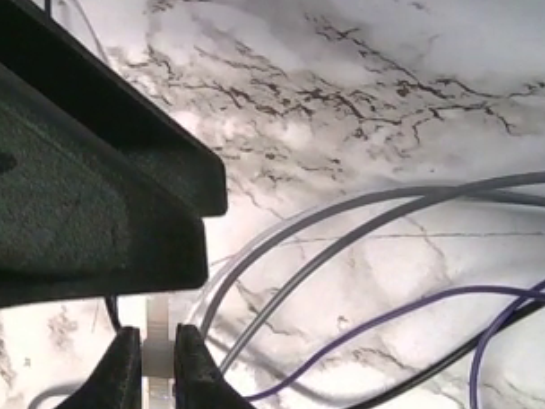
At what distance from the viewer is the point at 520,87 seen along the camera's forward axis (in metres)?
0.195

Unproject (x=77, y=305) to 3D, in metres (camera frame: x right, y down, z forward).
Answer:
(-0.076, 0.040, 0.267)

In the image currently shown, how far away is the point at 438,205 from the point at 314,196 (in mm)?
37

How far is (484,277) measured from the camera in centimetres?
19.9

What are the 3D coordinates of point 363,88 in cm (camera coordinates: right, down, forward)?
(2.6, -3.3, 21.5)

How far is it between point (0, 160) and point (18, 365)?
0.204 meters

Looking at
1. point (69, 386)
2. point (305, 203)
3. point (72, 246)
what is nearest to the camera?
point (72, 246)

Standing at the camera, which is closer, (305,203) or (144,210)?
(144,210)

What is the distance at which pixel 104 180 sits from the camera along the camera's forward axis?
4.26 inches

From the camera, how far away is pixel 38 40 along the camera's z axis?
144mm

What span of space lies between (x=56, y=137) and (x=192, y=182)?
0.049 metres

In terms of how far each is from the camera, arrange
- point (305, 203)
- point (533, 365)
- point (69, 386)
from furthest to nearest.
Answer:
1. point (69, 386)
2. point (305, 203)
3. point (533, 365)

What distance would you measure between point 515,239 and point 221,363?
0.101m

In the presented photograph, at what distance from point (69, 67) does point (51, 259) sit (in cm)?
5.1

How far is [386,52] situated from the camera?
21.2 centimetres

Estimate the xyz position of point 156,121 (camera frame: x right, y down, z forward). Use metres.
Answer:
(-0.025, -0.017, 0.148)

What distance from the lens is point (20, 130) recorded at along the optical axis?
105 mm

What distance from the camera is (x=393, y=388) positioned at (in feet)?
0.689

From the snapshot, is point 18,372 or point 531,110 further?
point 18,372

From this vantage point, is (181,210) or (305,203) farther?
(305,203)

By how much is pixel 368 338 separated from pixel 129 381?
0.120 meters

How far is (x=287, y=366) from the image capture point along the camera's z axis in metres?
0.226

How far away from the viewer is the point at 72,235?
110mm
